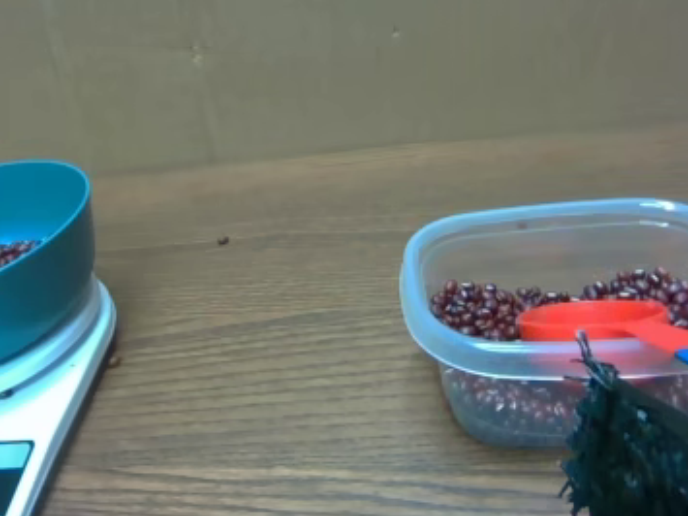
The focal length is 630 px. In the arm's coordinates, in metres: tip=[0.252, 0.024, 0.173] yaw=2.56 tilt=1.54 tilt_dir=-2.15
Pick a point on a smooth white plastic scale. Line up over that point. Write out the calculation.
Smooth white plastic scale: at (31, 392)
Going straight down, the gripper lands: below the picture
Gap right in the picture ≈ -0.163 m
Gap up in the picture ≈ 0.188 m
Picture right, in the arm's axes = (cos(yaw), sin(yaw)) = (cos(2.56), sin(2.56)) = (-0.836, 0.549)
Picture up, in the arm's axes = (-sin(yaw), cos(yaw)) = (-0.549, -0.836)
Move = gap right × picture right + gap up × picture up = -0.163 × (-0.836, 0.549) + 0.188 × (-0.549, -0.836) = (0.033, -0.247) m
Target = tip + move = (0.252, 0.024) + (0.033, -0.247) = (0.285, -0.223) m
Distance to move = √(0.033² + (-0.247)²) = 0.249 m
Lined up before moving (within 0.02 m)? 0.249 ≥ 0.02, so no
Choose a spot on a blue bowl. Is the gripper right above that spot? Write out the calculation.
Blue bowl: at (14, 200)
Going straight down, the gripper lands: below the picture
Gap right in the picture ≈ -0.208 m
Gap up in the picture ≈ 0.324 m
Picture right, in the arm's axes = (cos(yaw), sin(yaw)) = (cos(2.56), sin(2.56)) = (-0.836, 0.549)
Picture up, in the arm's axes = (-sin(yaw), cos(yaw)) = (-0.549, -0.836)
Move = gap right × picture right + gap up × picture up = -0.208 × (-0.836, 0.549) + 0.324 × (-0.549, -0.836) = (-0.004, -0.385) m
Target = tip + move = (0.252, 0.024) + (-0.004, -0.385) = (0.248, -0.361) m
Distance to move = √((-0.004)² + (-0.385)²) = 0.385 m
Lined up (within 0.02 m)? 0.385 ≥ 0.02, so no
